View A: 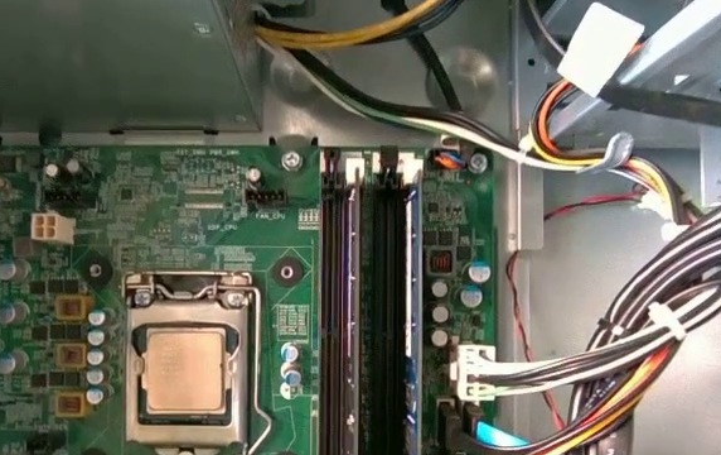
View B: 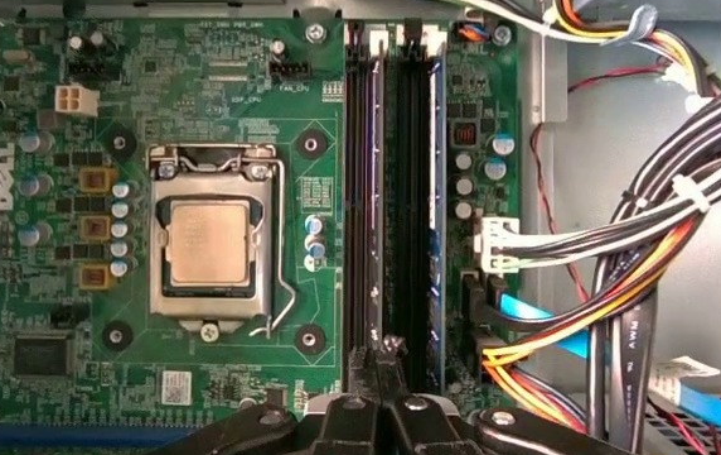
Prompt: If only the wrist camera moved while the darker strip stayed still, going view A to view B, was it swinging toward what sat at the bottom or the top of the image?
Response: The bottom.

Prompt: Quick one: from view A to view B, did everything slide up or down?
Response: Up.

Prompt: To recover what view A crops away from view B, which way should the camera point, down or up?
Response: Down.

